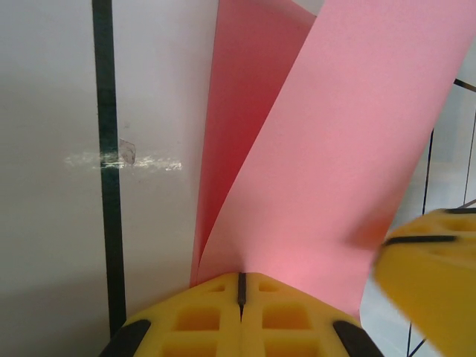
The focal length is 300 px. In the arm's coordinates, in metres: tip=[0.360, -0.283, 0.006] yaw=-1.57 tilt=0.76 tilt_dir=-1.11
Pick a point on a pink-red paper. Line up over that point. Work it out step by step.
Pink-red paper: pixel (280, 137)
Where the gripper would land: (237, 285)
Offset right in the image: about 0.016 m
Offset up in the image: about 0.048 m
Image right, in the arm's axes = (cos(yaw), sin(yaw)) = (cos(-1.57), sin(-1.57)) = (0.001, -1.000)
Image up, in the arm's axes = (-sin(yaw), cos(yaw)) = (1.000, 0.001)
Move = offset right * image right + offset up * image up = 0.016 * (0.001, -1.000) + 0.048 * (1.000, 0.001) = (0.048, -0.016) m
Target = tip + move = (0.360, -0.283) + (0.048, -0.016) = (0.408, -0.299) m
Distance to move = sqrt(0.048^2 + (-0.016)^2) = 0.051 m
Lined up before moving (within 0.02 m)? 0.051 >= 0.02, so no
